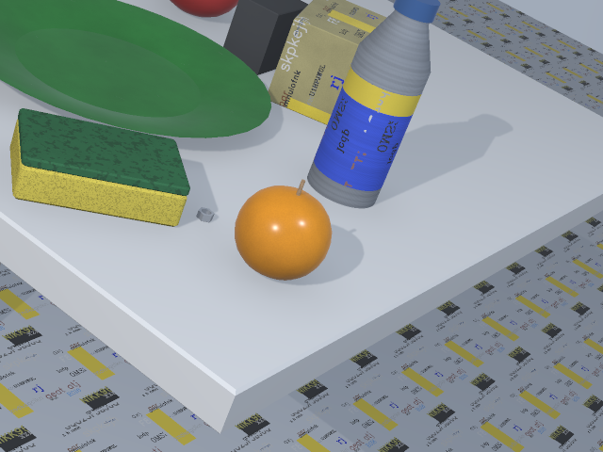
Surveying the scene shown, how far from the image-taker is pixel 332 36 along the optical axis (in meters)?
0.936

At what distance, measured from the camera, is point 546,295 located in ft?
9.356

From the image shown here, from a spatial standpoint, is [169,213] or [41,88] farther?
[41,88]

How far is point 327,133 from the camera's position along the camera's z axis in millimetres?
839

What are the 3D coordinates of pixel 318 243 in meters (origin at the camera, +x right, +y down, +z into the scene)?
(0.010, 0.010, 0.692)

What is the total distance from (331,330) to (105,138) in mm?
190

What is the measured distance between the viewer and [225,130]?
0.846 metres

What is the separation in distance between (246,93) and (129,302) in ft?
1.079

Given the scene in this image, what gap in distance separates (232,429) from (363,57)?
1.264 meters

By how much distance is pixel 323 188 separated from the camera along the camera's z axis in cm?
84.3

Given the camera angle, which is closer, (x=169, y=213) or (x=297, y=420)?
(x=169, y=213)

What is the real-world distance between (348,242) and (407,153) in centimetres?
20.4

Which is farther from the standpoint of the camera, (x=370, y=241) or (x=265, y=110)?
(x=265, y=110)

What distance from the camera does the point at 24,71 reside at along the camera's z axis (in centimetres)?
83.9

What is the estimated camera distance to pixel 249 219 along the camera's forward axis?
691 mm

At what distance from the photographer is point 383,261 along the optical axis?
788 mm

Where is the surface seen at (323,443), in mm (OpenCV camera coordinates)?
(39, 381, 2023)
